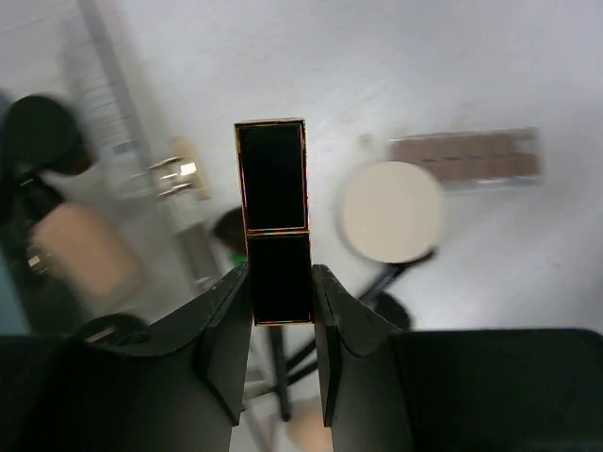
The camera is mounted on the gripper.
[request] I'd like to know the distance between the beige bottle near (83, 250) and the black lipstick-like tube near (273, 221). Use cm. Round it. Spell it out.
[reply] fifteen centimetres
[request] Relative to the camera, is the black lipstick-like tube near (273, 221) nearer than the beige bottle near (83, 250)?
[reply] yep
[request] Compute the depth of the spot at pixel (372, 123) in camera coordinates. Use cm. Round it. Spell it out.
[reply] thirty-three centimetres
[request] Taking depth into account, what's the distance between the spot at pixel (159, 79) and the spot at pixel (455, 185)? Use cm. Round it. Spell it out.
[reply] twenty-eight centimetres
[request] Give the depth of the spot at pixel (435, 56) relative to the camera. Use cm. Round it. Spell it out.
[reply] thirty-four centimetres
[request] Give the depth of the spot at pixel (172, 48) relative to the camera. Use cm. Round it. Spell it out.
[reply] thirty-four centimetres
